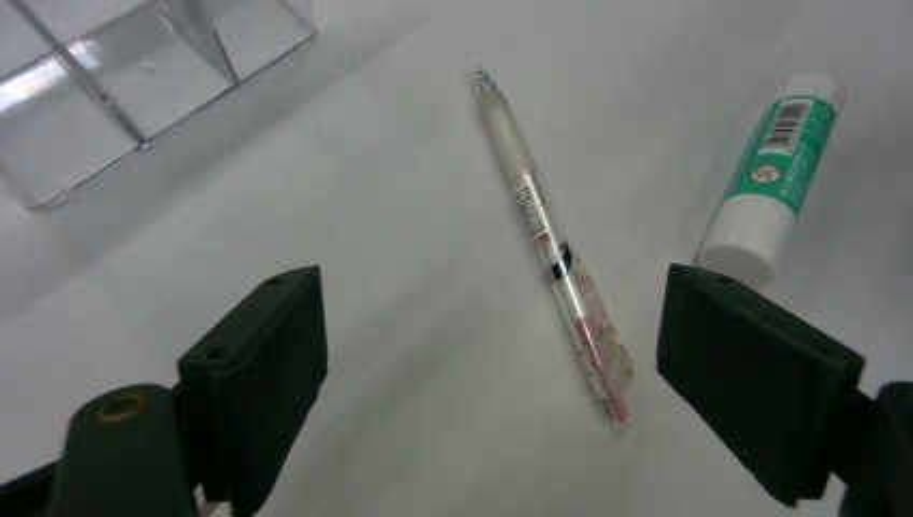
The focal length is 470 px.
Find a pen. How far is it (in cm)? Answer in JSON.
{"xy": [599, 350], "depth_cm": 17.0}
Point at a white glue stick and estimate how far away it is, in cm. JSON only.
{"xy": [759, 210], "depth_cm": 16.8}
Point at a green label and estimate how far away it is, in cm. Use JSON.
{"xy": [778, 166], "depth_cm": 17.5}
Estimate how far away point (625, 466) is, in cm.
15.7
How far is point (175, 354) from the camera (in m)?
0.152
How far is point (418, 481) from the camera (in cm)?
14.8
